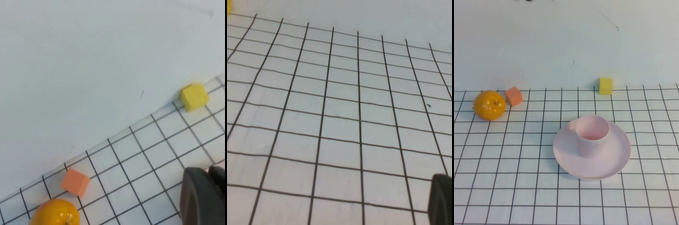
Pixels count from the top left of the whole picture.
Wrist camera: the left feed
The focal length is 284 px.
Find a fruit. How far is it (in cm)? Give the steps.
Pixel: (55, 213)
Edge pixels: (35, 211), (78, 211)
Span in the image = 78 - 35 = 43 px
Real span ≈ 7.2 cm
Depth = focal length * real span / span in the image = 284 * 7.2 / 43 = 47.6 cm
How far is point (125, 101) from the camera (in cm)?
47.0
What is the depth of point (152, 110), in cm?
55.4
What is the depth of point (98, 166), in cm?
56.1
